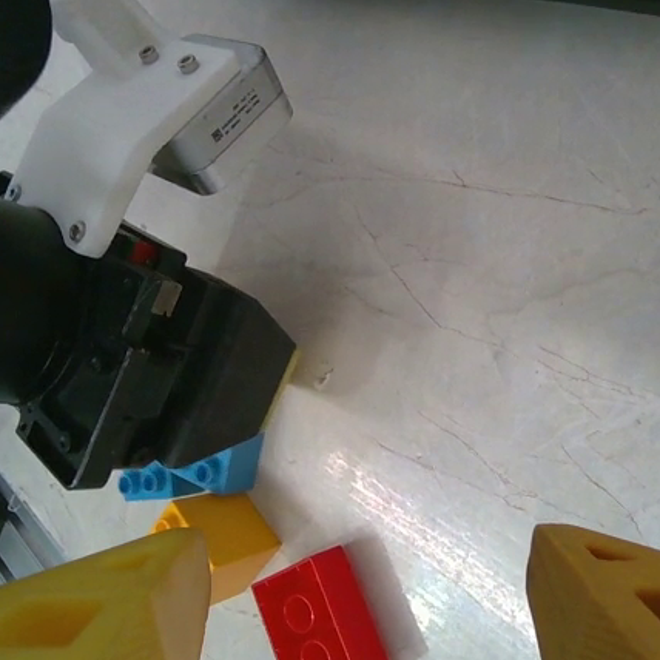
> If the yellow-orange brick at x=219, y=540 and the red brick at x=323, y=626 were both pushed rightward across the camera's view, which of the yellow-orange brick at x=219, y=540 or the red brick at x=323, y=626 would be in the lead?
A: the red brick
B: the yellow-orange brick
A
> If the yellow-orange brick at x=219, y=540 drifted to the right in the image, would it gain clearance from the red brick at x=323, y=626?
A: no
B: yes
A
